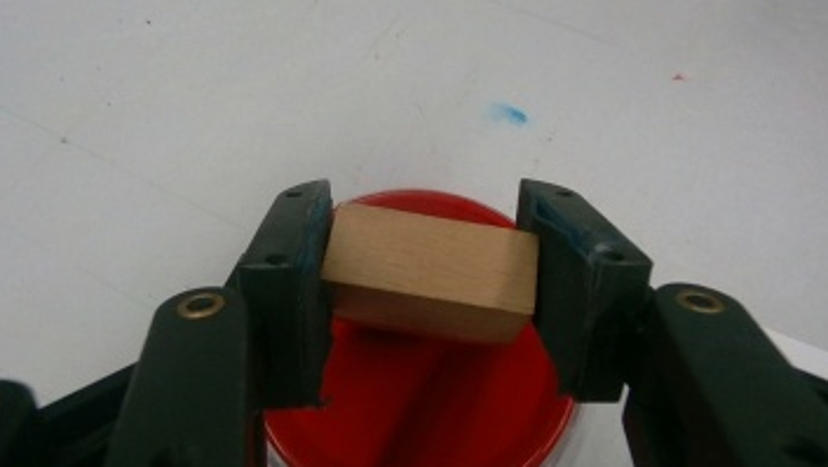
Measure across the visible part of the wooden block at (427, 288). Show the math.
Physical size ~ 2.1 cm
Endpoints: (421, 331), (439, 218)
Size in pixels = sqrt((439 - 421)**2 + (331 - 218)**2) = 114 px
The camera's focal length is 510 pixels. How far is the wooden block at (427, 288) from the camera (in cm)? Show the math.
Distance = focal length * physical size / size in pixels = 510 * 2.1 / 114 = 9.4 cm
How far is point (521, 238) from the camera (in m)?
0.09
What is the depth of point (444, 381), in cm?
11.2
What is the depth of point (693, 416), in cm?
5.7
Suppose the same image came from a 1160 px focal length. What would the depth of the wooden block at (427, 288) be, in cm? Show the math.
Distance = focal length * physical size / size in pixels = 1160 * 2.1 / 114 = 21.4 cm
